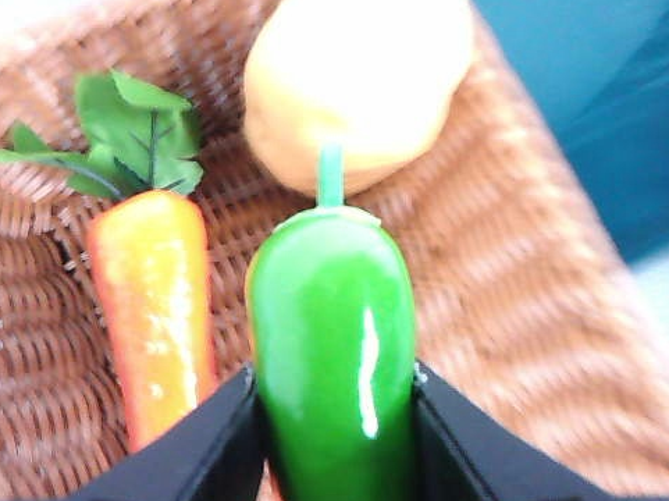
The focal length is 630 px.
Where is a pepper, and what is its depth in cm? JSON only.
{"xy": [335, 377], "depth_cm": 10.0}
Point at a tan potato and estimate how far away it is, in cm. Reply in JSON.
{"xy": [360, 63], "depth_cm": 19.1}
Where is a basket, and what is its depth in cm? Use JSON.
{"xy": [548, 336], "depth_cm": 21.4}
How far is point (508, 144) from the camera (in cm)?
21.4
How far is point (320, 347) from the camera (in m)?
0.099
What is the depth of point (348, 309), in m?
0.098
